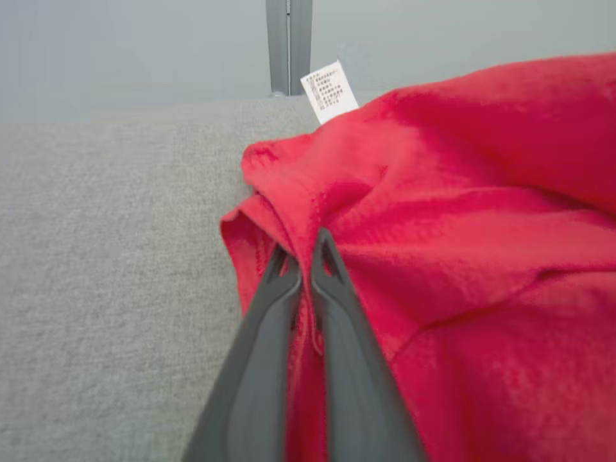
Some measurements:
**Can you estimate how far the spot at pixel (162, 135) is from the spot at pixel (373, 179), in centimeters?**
About 16.2 cm apart.

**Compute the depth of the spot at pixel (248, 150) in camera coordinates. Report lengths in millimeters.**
182 mm.

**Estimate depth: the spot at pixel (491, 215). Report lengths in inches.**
Its depth is about 5.5 in.

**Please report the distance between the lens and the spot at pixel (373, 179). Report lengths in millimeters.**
Estimated at 152 mm.

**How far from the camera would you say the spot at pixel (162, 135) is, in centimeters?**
It's 22.3 cm away.

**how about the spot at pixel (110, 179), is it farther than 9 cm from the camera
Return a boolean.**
true

